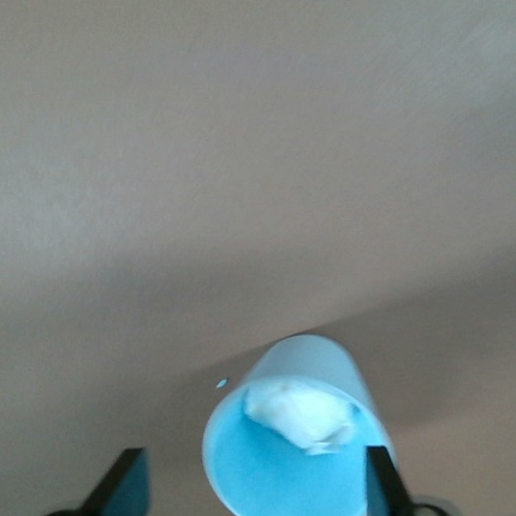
Work out how far left or right the blue cup is from the claw.
0.6 inches to the right
Teleop check — nudging the hand 1 inch forward, would it still be short of the blue cup?
[A] Yes
[B] No
[A] Yes
